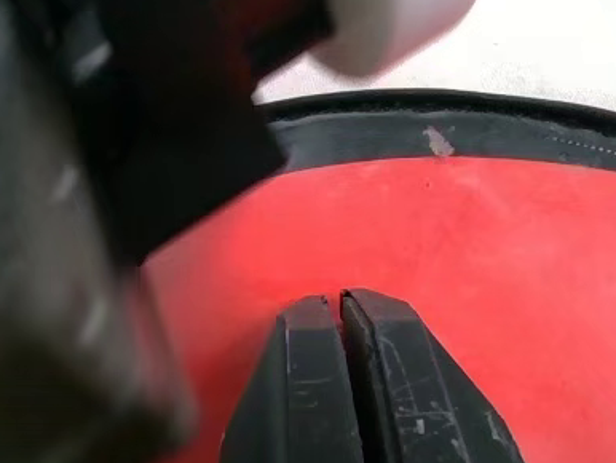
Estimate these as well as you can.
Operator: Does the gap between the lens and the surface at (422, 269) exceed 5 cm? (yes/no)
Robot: Yes
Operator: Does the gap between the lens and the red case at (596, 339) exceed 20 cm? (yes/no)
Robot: No
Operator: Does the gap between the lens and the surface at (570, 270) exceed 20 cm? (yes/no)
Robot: No
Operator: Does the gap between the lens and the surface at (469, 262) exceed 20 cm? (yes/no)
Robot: No
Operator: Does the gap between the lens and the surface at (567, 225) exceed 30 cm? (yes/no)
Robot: No
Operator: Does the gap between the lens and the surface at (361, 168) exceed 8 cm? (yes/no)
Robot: Yes
